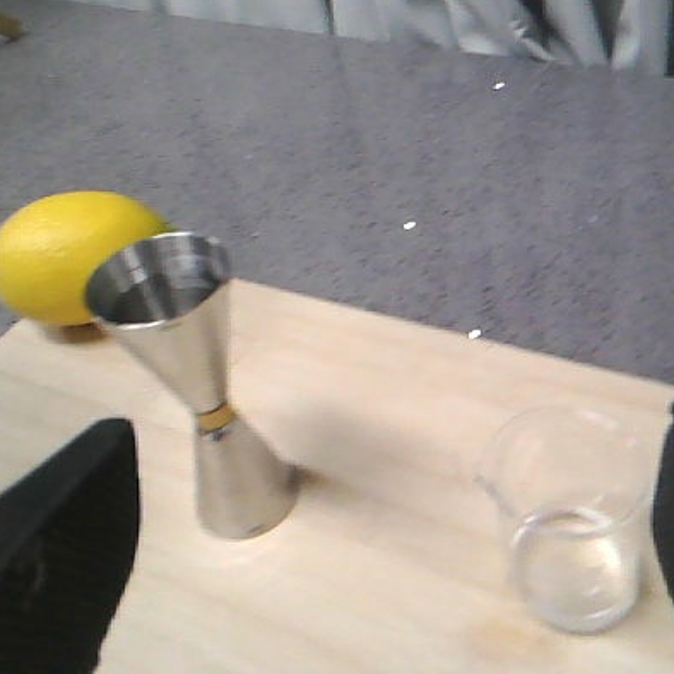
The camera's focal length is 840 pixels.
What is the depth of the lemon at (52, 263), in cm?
39.3
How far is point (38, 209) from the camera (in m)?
0.41
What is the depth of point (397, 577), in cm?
30.2
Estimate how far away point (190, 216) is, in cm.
53.1
